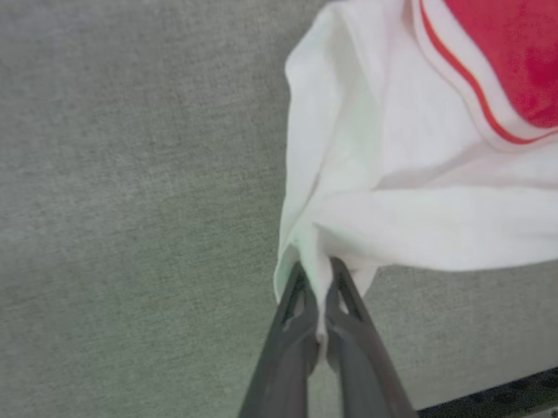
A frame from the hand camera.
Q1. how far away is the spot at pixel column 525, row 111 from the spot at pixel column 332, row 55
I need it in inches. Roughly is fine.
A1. 3 inches

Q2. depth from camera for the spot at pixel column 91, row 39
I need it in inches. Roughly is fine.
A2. 6 inches

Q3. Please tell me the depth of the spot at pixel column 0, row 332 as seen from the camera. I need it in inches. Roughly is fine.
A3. 6 inches

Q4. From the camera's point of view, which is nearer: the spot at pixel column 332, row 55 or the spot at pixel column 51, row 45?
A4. The spot at pixel column 332, row 55

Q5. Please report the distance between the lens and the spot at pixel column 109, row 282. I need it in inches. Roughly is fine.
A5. 6 inches

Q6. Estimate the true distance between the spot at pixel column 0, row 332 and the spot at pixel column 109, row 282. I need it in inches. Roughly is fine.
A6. 2 inches

